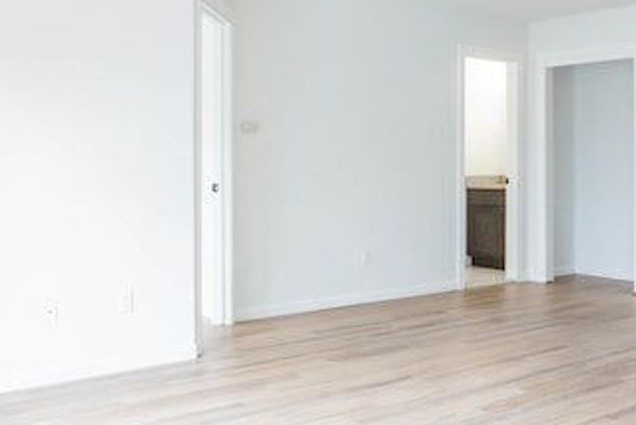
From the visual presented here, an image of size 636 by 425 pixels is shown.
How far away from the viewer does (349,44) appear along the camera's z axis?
6174 mm

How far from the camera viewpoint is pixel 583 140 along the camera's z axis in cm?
786

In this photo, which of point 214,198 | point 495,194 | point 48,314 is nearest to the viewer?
point 48,314

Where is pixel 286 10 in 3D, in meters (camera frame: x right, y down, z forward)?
(-0.24, -1.57, 5.80)

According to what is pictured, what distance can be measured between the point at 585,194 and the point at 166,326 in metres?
5.12

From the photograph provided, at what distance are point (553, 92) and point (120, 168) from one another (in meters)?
4.93

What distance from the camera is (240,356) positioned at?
182 inches

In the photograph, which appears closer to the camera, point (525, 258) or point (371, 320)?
point (371, 320)

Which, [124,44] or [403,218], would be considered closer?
[124,44]

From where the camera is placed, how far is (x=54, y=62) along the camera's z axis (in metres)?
4.10

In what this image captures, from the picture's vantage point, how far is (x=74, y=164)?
4.18 m

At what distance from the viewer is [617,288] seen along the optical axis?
23.2ft

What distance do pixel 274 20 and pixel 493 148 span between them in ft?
14.0

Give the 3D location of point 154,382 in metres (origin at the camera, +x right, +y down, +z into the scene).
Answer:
(-0.87, 0.90, 4.12)

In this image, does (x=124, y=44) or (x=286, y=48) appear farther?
(x=286, y=48)

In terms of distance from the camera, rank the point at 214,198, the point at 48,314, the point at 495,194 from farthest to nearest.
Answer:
the point at 495,194, the point at 214,198, the point at 48,314

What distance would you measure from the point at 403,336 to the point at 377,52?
8.27 ft

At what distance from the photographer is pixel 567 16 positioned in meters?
7.07

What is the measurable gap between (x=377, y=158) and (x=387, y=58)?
2.86 ft

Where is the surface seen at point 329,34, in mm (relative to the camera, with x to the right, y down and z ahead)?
(103, -1445, 6053)

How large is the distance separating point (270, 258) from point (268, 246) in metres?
0.10

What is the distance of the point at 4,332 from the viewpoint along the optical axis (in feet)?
13.2

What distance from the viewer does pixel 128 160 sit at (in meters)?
4.35
